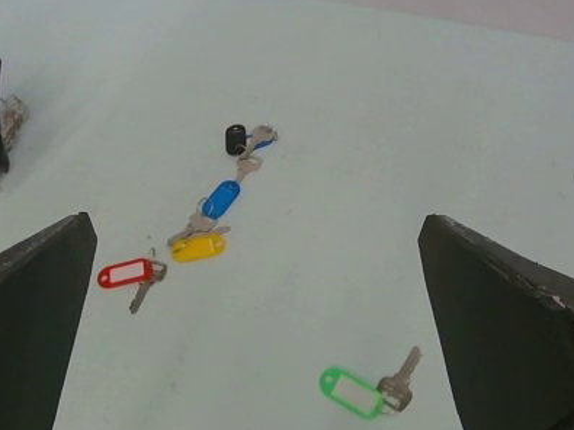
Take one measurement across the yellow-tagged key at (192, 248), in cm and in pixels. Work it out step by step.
Real span ≈ 4.7 cm
Opposite edges: (172, 253), (224, 242)
Span in the image = sqrt((224 - 172)^2 + (253 - 242)^2) = 53 px
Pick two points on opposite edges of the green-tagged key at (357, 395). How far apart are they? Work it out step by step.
Real span ≈ 4.8 cm
Opposite edges: (322, 375), (382, 410)
Span in the image = sqrt((382 - 322)^2 + (410 - 375)^2) = 69 px
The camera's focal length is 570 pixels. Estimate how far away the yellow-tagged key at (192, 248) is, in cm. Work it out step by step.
Distance from the camera = focal length * real span / span in the image = 570 * 4.7 / 53 = 50.5 cm
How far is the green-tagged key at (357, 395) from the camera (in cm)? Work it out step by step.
Distance from the camera = focal length * real span / span in the image = 570 * 4.8 / 69 = 39.7 cm
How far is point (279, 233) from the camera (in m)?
0.516
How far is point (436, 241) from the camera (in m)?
0.137
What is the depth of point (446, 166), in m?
0.557
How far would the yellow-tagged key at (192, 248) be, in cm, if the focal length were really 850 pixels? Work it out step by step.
Distance from the camera = focal length * real span / span in the image = 850 * 4.7 / 53 = 75.4 cm
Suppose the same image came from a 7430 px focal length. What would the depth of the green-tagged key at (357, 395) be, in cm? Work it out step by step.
Distance from the camera = focal length * real span / span in the image = 7430 * 4.8 / 69 = 516.9 cm
